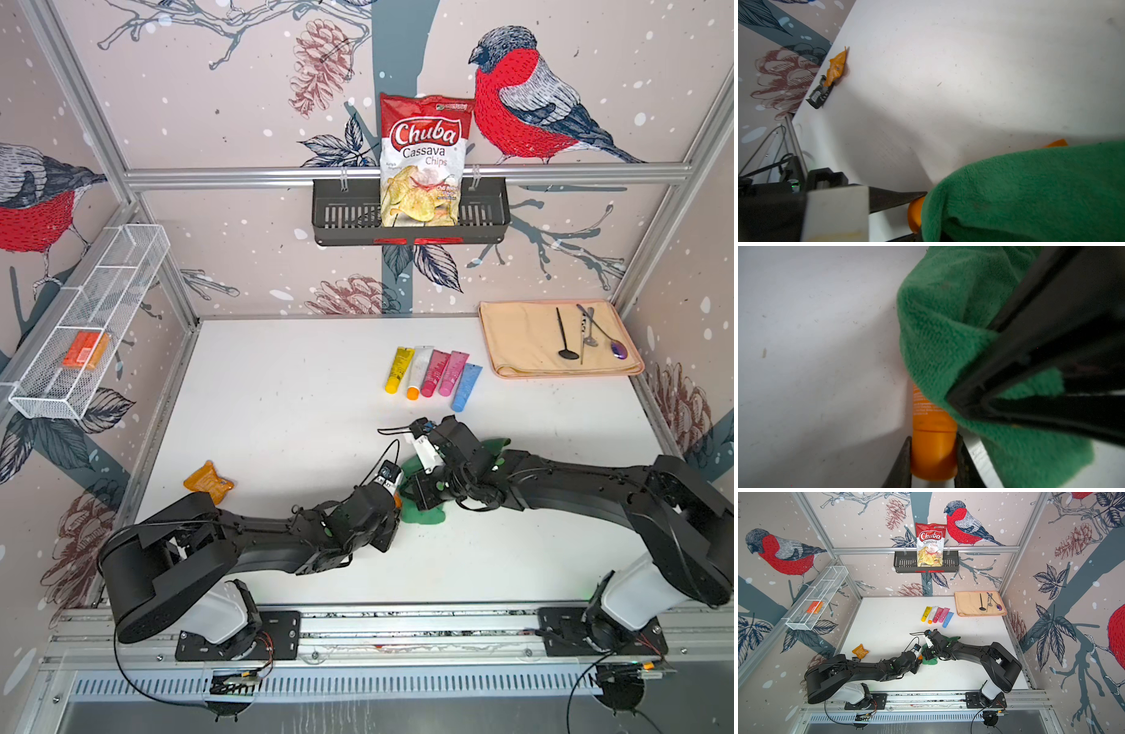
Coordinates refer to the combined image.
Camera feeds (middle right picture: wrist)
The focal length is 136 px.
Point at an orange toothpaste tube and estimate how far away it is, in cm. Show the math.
Position in the image: (933, 451)
Edge pixels: (912, 432), (956, 433)
Size in pixels = √((956 - 912)² + (433 - 432)²) = 44 px
Real size ≈ 2.8 cm
Distance = focal length × real size / size in pixels = 136 × 2.8 / 44 = 8.7 cm
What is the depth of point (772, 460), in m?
0.086
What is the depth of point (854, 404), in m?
0.099
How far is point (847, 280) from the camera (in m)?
0.126
